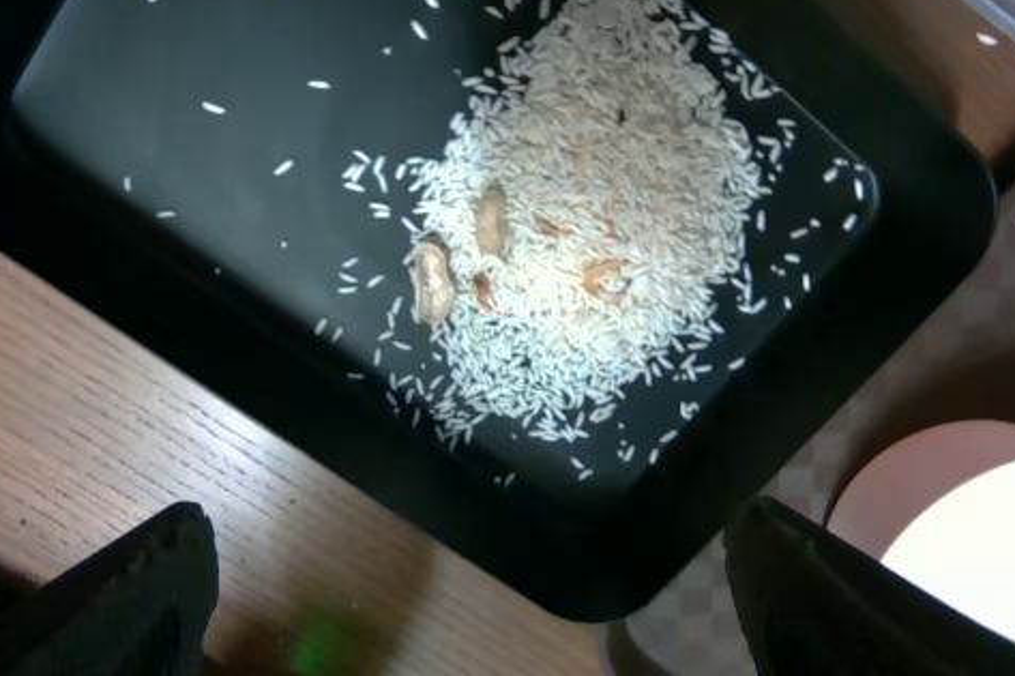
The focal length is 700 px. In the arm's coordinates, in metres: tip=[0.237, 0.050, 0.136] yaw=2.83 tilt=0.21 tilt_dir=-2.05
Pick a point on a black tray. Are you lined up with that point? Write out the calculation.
Black tray: pixel (16, 147)
Spot straight below the gripper: (449, 288)
Offset right in the image ≈ -0.139 m
Offset up in the image ≈ 0.046 m
Image right, in the arm's axes = (cos(yaw), sin(yaw)) = (cos(2.83), sin(2.83)) = (-0.952, 0.307)
Image up, in the arm's axes = (-sin(yaw), cos(yaw)) = (-0.307, -0.952)
Move = offset right * image right + offset up * image up = -0.139 * (-0.952, 0.307) + 0.046 * (-0.307, -0.952) = (0.118, -0.086) m
Goal = tip + move = (0.237, 0.050) + (0.118, -0.086) = (0.355, -0.036) m
Distance to move = sqrt(0.118^2 + (-0.086)^2) = 0.146 m
Lined up (within 0.02 m)? 0.146 >= 0.02, so no
